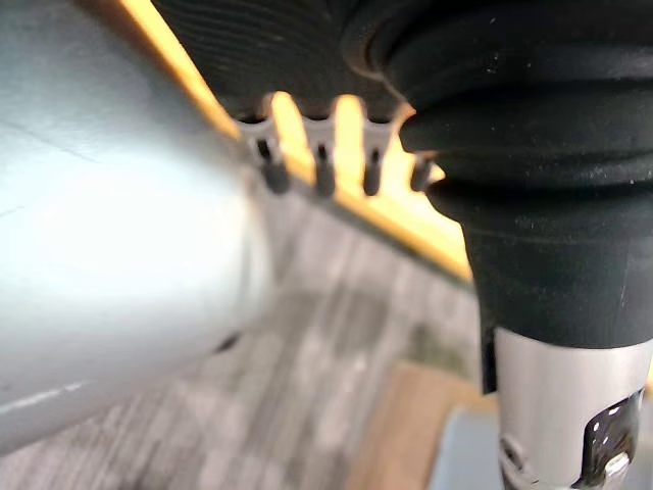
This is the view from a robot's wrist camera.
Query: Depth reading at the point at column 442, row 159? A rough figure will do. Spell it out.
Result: Sixty-nine millimetres
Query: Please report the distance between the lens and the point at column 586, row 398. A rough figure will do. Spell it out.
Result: Sixty-six millimetres
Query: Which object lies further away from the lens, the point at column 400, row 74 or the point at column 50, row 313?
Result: The point at column 50, row 313
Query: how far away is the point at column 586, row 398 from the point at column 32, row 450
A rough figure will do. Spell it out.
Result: Five hundred eighty-nine millimetres
